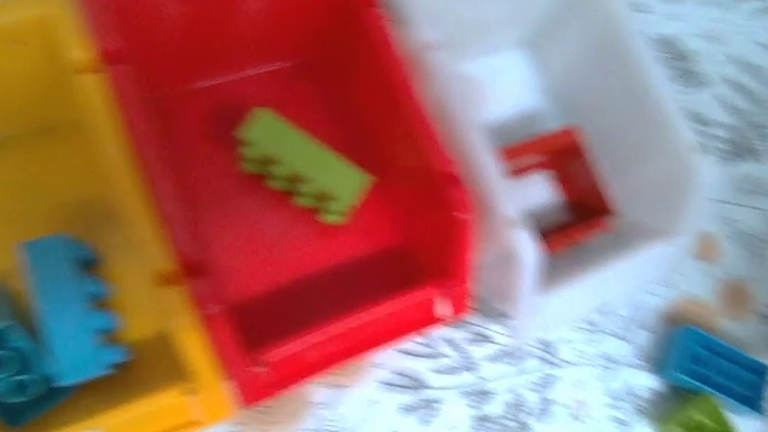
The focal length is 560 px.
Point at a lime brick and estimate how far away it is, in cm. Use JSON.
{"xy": [304, 163], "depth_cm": 27.0}
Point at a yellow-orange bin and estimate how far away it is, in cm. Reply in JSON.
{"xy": [33, 161], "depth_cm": 26.8}
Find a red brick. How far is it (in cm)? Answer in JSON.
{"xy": [559, 183], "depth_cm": 33.5}
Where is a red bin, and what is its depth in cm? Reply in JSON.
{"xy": [375, 104], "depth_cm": 27.0}
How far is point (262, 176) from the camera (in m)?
0.293
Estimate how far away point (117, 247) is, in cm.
27.1
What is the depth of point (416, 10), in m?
0.250
